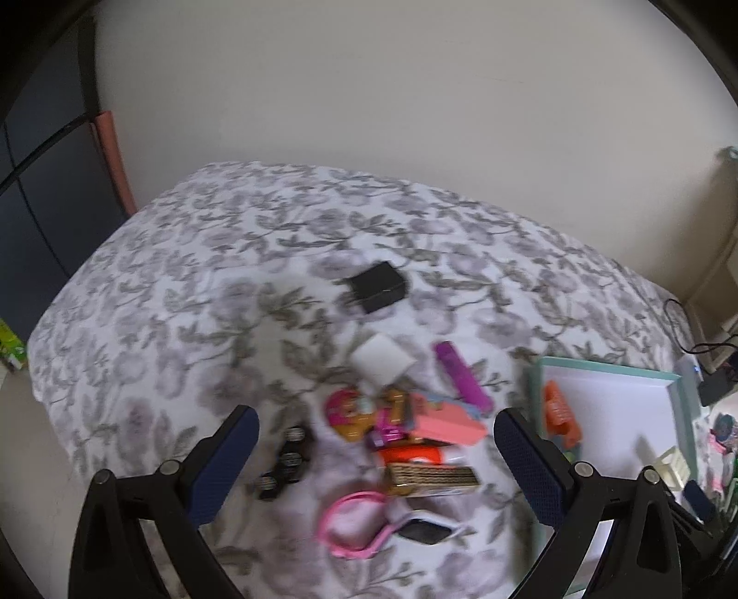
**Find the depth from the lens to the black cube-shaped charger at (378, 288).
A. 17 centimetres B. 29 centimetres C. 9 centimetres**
B. 29 centimetres

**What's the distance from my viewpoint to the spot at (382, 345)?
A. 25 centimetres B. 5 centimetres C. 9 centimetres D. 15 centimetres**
A. 25 centimetres

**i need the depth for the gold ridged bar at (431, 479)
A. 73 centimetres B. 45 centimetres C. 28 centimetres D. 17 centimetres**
D. 17 centimetres

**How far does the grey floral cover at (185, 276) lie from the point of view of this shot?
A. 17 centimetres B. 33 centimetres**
B. 33 centimetres

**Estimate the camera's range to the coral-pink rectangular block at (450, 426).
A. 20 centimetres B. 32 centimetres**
A. 20 centimetres

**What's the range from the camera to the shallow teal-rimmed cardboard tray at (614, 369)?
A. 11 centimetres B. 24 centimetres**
B. 24 centimetres

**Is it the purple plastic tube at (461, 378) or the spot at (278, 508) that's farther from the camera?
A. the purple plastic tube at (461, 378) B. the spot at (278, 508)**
A. the purple plastic tube at (461, 378)

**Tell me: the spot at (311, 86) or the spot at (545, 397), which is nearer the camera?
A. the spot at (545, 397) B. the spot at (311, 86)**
A. the spot at (545, 397)

